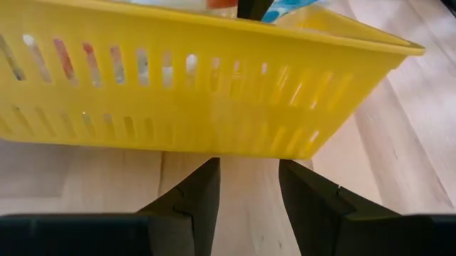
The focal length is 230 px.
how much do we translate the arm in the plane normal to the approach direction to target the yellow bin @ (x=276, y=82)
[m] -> right: 0.006 meters, then up: 0.043 meters
